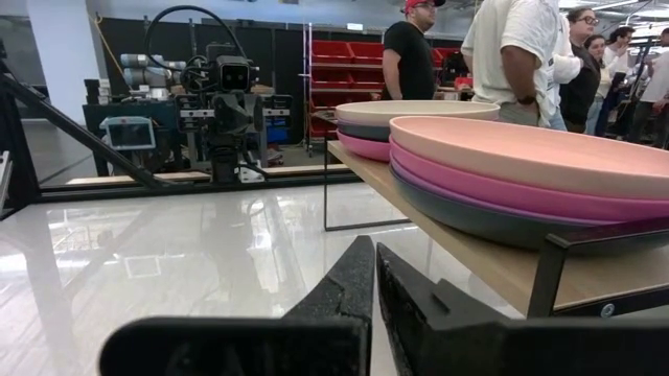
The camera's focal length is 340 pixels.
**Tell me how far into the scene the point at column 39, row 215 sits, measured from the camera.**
That's 0.55 metres.

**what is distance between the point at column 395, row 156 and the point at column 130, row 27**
They're about 3.82 metres apart.

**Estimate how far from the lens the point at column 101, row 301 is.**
Approximately 0.36 metres.

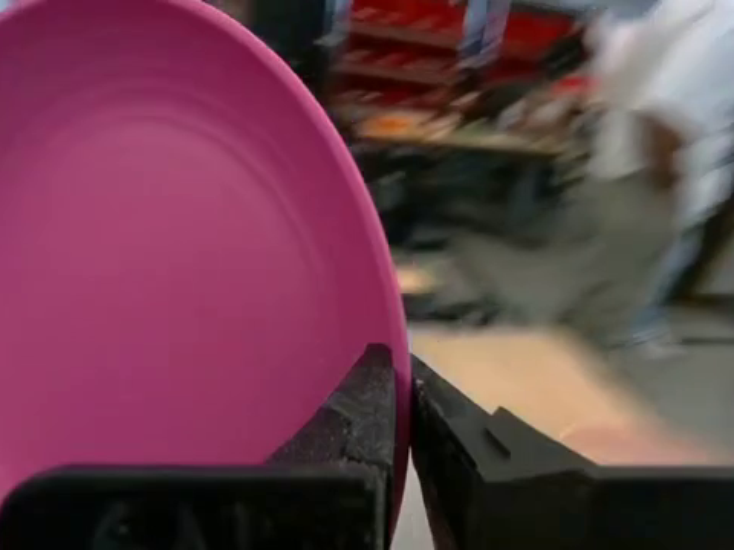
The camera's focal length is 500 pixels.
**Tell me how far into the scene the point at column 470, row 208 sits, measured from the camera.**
That's 3.55 metres.

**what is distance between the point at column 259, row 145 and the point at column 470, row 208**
They're about 3.53 metres apart.

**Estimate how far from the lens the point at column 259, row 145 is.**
Approximately 0.13 metres.

